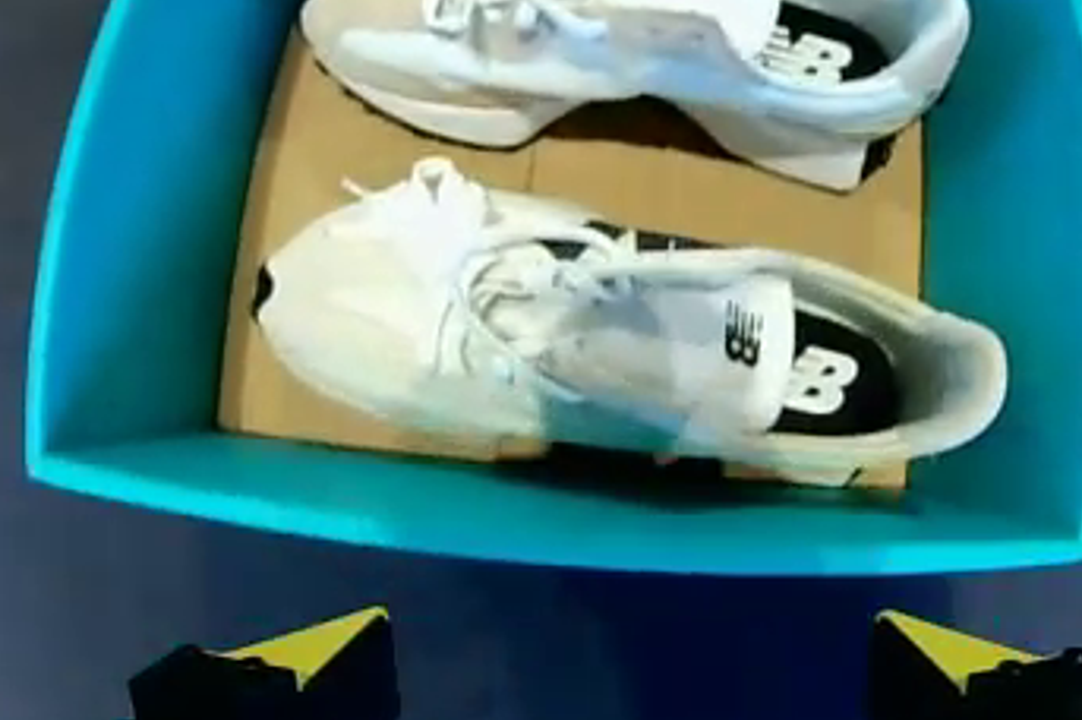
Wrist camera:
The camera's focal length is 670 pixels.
Going by the picture, should the shoebox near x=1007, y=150 be shifted left or right to make it less off-centre? left
If every pixel's x is replaced by the image width minus x, which side of the shoe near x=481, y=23 does the tongue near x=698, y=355 land on, left or right? left
Which way would a fan aimed from the shoebox at the tongue push the air, right or left as seen by the camera? left
Tap the insole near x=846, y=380 on its left side, camera view. Does the insole end up farther or closer, relative to the shoe? farther
If the picture loses rows of pixels from its top, does the shoe outlast the insole? no
In a Cartesian frame with y pointing up over the image, would subtracting the y of the tongue from the y of the shoebox give a positive or negative number? positive
